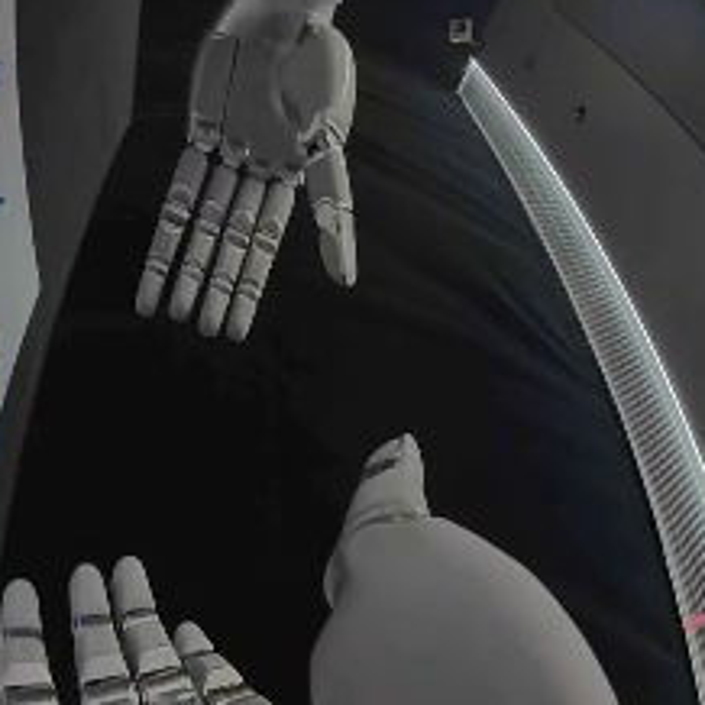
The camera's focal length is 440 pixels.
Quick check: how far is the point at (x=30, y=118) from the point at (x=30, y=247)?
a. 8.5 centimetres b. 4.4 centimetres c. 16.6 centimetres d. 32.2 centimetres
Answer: a
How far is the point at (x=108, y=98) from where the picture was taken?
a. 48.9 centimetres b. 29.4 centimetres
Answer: a
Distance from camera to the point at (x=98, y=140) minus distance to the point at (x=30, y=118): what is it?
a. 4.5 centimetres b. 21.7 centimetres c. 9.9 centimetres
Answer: b
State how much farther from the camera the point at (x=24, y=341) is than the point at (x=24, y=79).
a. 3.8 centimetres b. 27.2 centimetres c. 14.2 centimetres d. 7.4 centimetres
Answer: d
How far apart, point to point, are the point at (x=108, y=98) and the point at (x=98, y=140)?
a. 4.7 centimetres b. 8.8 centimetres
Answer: a
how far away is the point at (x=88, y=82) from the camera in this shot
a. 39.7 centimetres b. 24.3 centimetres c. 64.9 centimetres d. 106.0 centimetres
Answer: a
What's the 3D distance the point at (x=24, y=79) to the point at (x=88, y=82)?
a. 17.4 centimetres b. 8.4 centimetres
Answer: a
